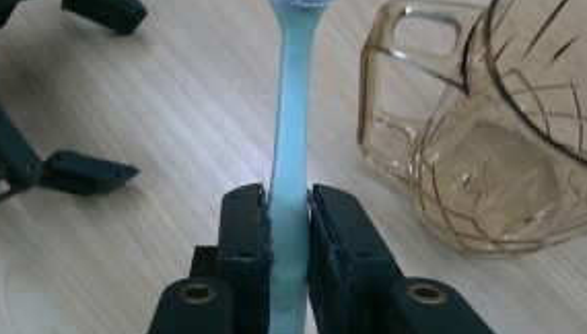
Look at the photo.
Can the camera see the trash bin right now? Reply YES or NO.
NO
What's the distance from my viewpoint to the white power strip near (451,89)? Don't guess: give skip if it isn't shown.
skip
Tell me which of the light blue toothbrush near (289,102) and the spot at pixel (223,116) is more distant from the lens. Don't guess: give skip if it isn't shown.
The spot at pixel (223,116)
